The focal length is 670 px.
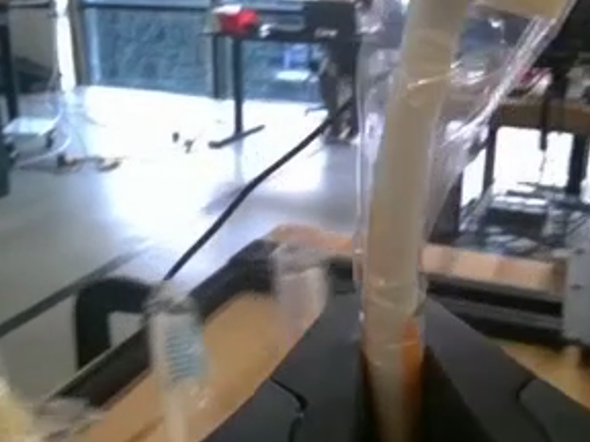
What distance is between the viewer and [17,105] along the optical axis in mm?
4559

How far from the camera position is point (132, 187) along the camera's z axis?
3767 millimetres

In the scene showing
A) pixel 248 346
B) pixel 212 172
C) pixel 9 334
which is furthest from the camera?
pixel 212 172

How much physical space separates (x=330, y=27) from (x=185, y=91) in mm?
1503

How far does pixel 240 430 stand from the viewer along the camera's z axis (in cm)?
6.4

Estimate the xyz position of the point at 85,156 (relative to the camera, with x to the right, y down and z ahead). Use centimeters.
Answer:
(-130.8, -40.7, 419.3)

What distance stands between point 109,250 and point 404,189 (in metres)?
2.974

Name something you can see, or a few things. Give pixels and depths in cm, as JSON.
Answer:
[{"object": "whitish toothbrush", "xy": [425, 78], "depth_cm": 7.6}]

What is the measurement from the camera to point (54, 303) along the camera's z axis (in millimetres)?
2461

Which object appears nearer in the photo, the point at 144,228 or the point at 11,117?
the point at 144,228

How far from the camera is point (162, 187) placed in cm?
377.2

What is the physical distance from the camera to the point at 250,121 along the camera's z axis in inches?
196.26

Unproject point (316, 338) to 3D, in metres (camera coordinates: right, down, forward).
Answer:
(0.003, 0.015, 0.086)

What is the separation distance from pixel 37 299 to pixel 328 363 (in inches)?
102.61

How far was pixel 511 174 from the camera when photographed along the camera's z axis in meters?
2.909

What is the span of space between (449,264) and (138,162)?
149.29 inches

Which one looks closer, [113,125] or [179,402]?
[179,402]

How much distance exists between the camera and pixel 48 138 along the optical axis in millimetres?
4342
